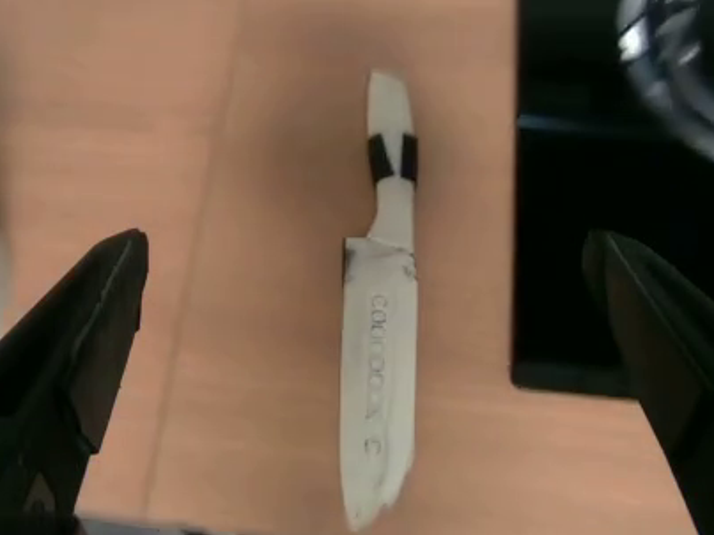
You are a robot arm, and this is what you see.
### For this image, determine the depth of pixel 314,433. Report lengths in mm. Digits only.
331

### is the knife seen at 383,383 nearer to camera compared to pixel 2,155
yes

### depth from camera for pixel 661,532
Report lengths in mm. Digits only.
320

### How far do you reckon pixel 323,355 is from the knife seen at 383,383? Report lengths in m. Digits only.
0.041

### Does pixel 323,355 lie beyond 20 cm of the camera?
yes

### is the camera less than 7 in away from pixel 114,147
no

